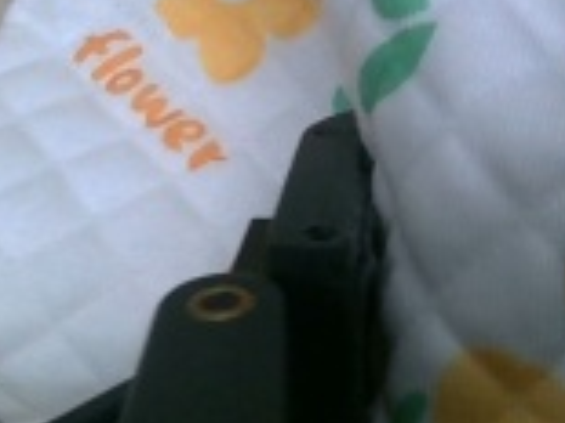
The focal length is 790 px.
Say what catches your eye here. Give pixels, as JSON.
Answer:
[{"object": "quilted garment", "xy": [355, 60]}]

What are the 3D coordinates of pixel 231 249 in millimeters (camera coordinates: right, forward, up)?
(-6, 107, -5)

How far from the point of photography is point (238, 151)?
0.111 meters

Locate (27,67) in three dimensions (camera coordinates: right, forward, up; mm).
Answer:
(-39, 128, 23)

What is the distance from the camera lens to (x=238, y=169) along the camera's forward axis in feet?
0.364

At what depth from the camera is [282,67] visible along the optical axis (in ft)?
0.345

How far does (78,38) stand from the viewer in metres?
0.128

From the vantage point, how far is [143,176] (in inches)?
4.62

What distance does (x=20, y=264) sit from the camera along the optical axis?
115 millimetres

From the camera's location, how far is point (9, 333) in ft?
0.372

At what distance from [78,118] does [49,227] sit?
0.68 inches

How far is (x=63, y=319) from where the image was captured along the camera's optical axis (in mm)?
113
